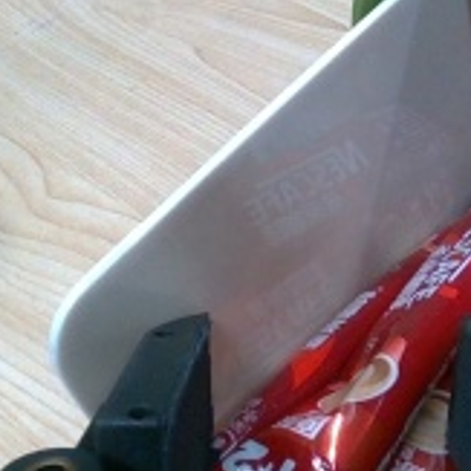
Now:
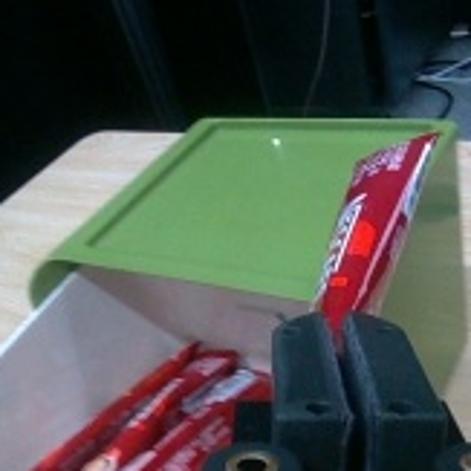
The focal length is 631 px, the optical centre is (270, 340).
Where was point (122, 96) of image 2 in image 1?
out of view
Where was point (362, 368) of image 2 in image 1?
on the gripper
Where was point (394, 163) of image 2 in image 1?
out of view
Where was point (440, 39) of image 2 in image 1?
out of view
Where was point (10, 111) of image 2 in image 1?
out of view
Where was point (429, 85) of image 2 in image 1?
out of view
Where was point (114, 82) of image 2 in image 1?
out of view
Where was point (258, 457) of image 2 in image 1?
on the gripper
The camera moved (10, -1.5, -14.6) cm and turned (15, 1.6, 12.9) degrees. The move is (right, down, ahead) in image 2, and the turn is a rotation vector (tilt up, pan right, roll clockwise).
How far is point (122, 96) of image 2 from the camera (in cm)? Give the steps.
Same point in image 1: out of view, so can't triangulate
Estimated depth ~ 143.5 cm
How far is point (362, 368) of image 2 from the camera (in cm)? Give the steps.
Same point in image 1: it moves with the camera, so can't triangulate
Estimated depth ~ 9.0 cm
